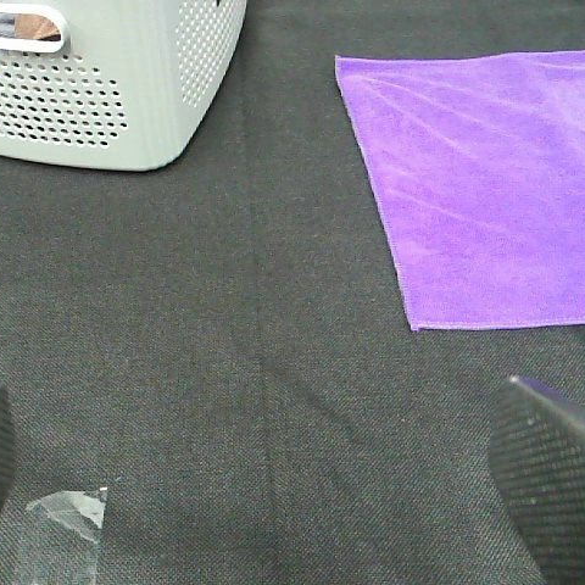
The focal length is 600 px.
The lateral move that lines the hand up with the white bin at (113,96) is 10.0 centimetres to the left.
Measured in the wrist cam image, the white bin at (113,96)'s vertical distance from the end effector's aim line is 3.0 centimetres up.
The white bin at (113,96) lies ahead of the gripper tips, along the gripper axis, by 37.1 centimetres.
